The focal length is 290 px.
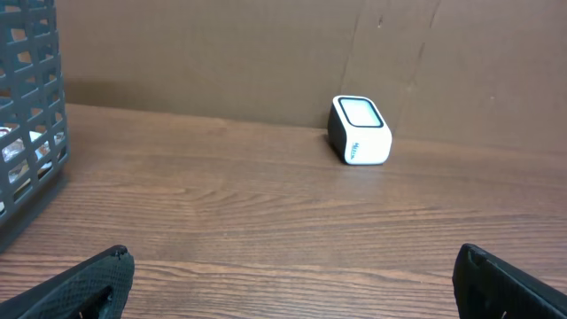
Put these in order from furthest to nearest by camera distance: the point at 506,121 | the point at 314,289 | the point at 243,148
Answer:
1. the point at 506,121
2. the point at 243,148
3. the point at 314,289

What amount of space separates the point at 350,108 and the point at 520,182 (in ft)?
1.146

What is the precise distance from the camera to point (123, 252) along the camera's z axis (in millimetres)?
89

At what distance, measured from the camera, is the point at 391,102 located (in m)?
0.619

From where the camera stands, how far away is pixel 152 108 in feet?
2.025

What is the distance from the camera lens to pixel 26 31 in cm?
25.5

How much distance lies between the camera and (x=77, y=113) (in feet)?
1.782

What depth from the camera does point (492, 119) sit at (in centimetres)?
64.4

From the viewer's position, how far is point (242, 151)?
0.501 m

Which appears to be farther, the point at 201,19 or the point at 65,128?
the point at 201,19

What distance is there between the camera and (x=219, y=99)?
1.996 ft

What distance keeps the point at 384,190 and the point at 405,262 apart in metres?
0.143

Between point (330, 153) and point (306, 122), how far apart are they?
0.129 m

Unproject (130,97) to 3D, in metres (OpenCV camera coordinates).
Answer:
(-0.324, -0.134, 0.602)

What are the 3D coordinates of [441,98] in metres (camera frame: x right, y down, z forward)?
(0.339, -0.133, 0.617)

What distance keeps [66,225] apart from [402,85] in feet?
1.999

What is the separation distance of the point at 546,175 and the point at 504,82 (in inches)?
8.10

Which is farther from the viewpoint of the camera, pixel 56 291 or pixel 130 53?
pixel 130 53

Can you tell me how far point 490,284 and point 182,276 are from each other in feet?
0.867

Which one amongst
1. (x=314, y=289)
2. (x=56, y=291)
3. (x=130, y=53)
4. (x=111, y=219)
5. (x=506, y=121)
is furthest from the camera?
(x=506, y=121)

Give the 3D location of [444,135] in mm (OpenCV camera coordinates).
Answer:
(370, -59, 662)

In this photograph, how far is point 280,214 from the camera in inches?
14.71

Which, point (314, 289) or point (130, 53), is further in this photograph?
point (130, 53)
